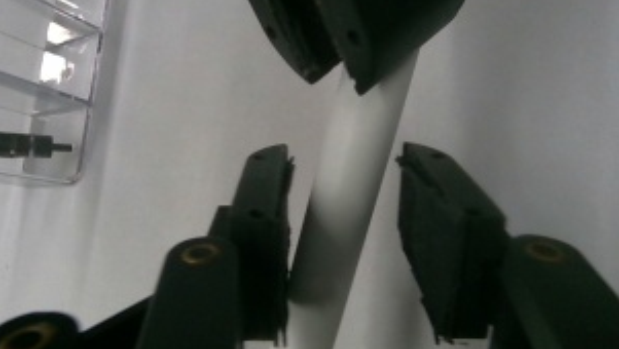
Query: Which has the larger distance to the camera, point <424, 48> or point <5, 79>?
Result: As for point <424, 48> and point <5, 79>, the farther away is point <5, 79>.
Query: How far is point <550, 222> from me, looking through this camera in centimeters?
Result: The camera sees point <550, 222> at a depth of 11.7 centimeters.
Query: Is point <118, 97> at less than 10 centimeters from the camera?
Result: no
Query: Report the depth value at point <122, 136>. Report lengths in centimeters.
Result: The camera is separated from point <122, 136> by 21.4 centimeters.
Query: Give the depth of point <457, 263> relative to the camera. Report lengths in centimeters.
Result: The distance between the lens and point <457, 263> is 7.3 centimeters.
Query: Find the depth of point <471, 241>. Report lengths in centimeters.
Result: Measured from the camera, point <471, 241> is 7.1 centimeters away.
